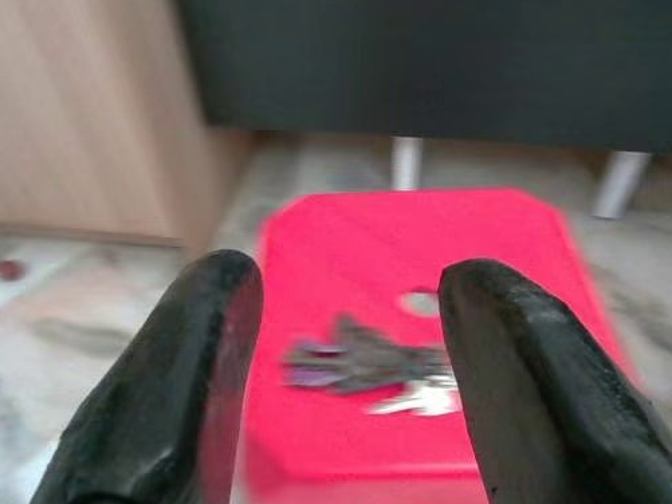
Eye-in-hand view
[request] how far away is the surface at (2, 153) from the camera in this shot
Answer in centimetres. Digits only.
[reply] 89.3
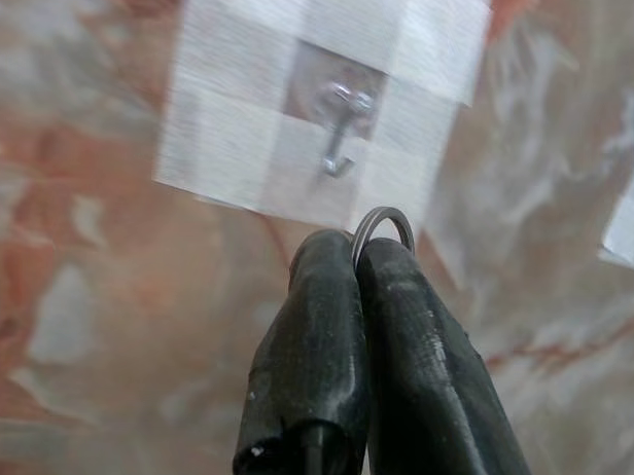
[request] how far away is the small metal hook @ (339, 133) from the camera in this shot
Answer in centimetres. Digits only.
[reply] 14.2
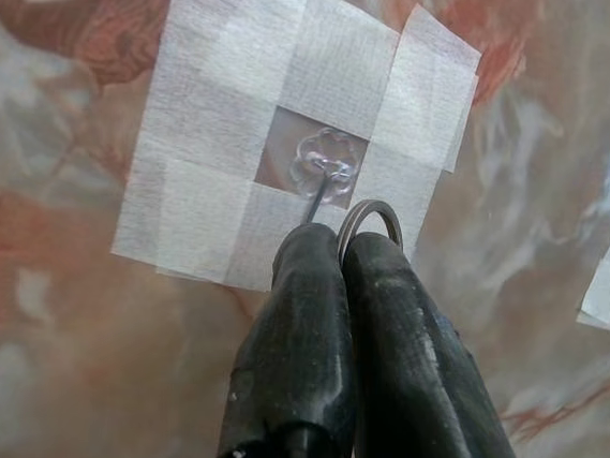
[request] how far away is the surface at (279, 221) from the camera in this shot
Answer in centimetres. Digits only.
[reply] 13.6
